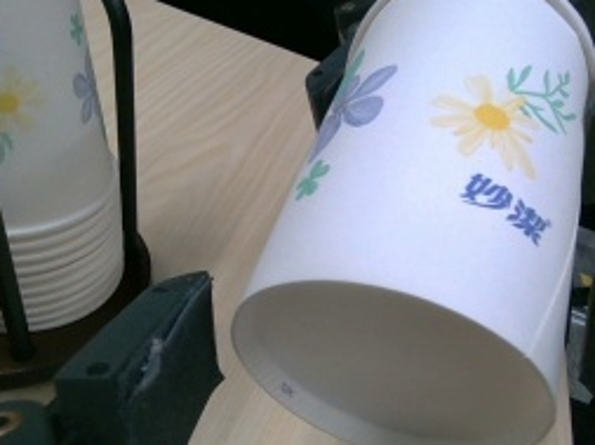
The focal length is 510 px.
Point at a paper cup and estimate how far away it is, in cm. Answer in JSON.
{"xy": [403, 309], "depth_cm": 7.2}
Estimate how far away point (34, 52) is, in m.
0.139
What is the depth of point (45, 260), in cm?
17.6
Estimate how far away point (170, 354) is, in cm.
7.7
